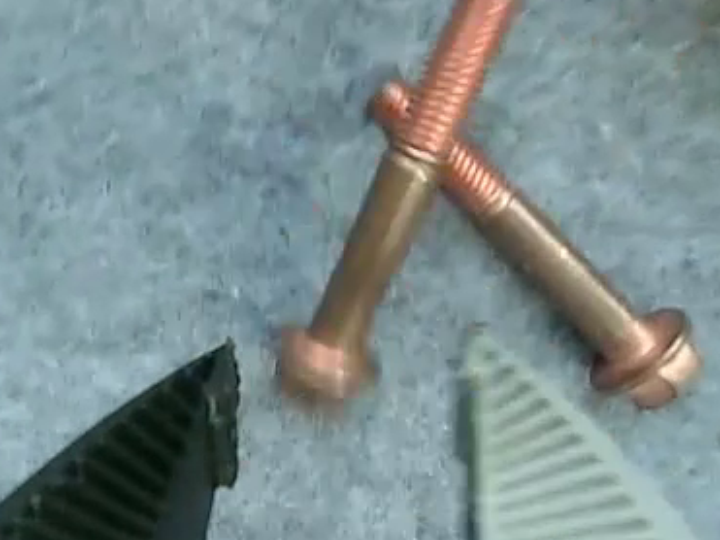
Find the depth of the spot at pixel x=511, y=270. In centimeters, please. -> 17.3 cm
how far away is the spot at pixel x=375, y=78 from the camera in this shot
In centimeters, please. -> 16.3 cm
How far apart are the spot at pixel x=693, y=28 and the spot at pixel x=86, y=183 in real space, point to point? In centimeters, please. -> 11.7 cm
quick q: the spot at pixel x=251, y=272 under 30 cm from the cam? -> yes
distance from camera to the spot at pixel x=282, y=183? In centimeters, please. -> 16.5 cm
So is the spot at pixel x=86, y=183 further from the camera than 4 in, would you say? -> yes
